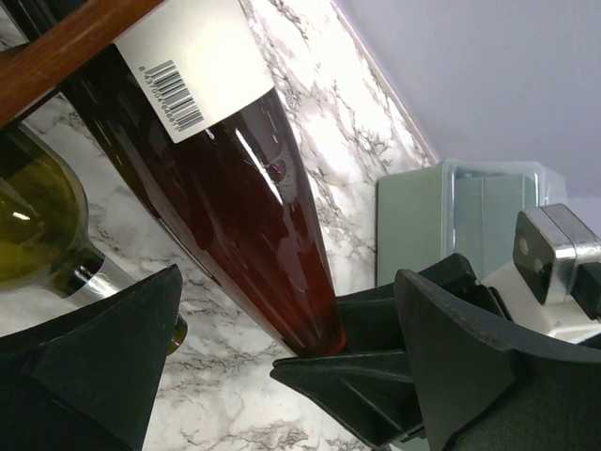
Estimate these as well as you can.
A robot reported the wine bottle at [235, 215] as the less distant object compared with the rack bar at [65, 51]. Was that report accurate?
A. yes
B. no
B.
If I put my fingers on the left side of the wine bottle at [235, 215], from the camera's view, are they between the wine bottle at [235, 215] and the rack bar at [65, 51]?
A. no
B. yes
B.
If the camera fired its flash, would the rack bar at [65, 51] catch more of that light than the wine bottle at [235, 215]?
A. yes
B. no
A.
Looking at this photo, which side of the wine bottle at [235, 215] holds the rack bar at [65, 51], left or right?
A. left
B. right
A.
